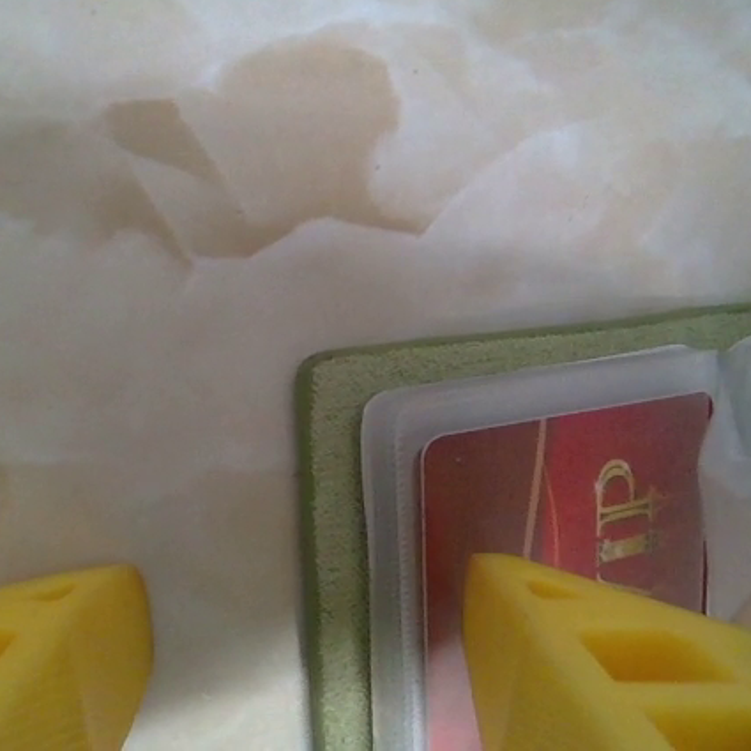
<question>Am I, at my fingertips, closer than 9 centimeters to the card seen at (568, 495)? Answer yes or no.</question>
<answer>yes</answer>
